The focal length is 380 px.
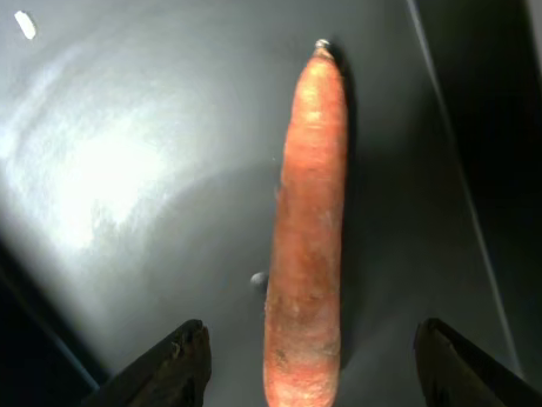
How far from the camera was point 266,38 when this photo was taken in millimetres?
118

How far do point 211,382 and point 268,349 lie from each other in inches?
1.93

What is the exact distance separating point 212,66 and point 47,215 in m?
0.079

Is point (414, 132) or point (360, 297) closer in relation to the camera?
point (414, 132)

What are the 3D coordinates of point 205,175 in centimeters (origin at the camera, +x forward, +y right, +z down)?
(13.4, -2.2, -0.9)

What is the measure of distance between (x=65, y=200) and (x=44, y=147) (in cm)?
1.9

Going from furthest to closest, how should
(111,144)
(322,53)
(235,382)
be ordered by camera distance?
1. (235,382)
2. (111,144)
3. (322,53)

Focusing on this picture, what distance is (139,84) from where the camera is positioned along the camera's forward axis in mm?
125

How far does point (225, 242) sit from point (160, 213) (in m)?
0.025

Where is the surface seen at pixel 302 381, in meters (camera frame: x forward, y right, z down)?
(0.126, 0.011, 0.059)

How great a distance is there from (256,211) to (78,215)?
6.3 cm

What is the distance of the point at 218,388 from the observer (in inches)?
6.47

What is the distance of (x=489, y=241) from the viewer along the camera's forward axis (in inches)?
5.34

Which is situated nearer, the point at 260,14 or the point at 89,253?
the point at 260,14

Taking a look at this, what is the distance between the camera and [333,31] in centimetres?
11.7

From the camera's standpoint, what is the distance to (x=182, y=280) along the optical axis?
148mm

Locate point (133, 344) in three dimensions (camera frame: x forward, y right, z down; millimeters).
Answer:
(159, -55, 56)

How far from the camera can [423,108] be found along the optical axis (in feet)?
0.403

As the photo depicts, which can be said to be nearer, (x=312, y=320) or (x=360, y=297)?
(x=312, y=320)

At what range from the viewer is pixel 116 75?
125mm

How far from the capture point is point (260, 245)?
0.141m

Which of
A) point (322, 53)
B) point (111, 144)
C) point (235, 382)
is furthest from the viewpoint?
point (235, 382)

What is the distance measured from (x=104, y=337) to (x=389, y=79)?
145 millimetres
